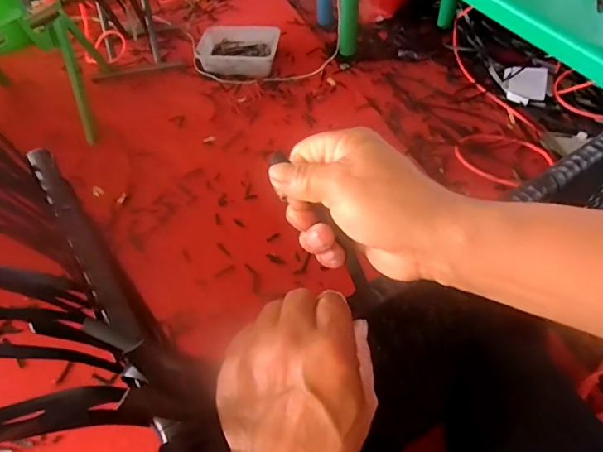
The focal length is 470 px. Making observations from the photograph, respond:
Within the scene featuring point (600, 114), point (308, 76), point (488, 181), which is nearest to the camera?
point (488, 181)

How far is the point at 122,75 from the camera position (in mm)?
1683

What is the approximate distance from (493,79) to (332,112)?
20.91 inches

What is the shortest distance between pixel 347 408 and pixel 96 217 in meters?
1.20

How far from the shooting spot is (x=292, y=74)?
162.9cm

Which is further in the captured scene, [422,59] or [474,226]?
[422,59]

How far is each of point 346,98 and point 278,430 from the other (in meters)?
1.39

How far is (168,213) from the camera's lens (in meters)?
1.20

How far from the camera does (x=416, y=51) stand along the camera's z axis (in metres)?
1.65

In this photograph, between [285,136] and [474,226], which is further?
[285,136]

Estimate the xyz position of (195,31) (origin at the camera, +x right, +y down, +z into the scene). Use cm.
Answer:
(-41.7, -77.0, 183.9)

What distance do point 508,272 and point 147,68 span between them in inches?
67.97

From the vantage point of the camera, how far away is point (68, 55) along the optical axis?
1.37 metres

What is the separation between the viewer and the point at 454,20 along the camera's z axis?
172.6cm

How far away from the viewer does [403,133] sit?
4.607ft

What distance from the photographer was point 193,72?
1642mm

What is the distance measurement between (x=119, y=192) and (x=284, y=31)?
95.2 cm

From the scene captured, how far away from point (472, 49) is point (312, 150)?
5.102ft

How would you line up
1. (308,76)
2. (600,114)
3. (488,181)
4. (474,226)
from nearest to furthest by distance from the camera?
(474,226)
(488,181)
(600,114)
(308,76)

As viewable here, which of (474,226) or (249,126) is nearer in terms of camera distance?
(474,226)

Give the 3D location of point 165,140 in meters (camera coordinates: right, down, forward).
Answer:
(-0.404, -0.254, 1.383)

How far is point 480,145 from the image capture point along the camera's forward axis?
1.28 meters

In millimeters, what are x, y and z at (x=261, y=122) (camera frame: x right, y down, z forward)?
(-126, -327, 1466)
